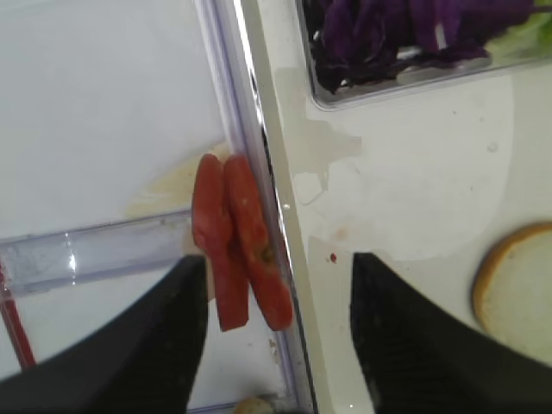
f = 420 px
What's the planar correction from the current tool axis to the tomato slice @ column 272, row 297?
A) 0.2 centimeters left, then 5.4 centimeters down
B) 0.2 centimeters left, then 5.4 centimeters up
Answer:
A
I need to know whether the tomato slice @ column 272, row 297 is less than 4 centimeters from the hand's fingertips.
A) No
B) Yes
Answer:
A
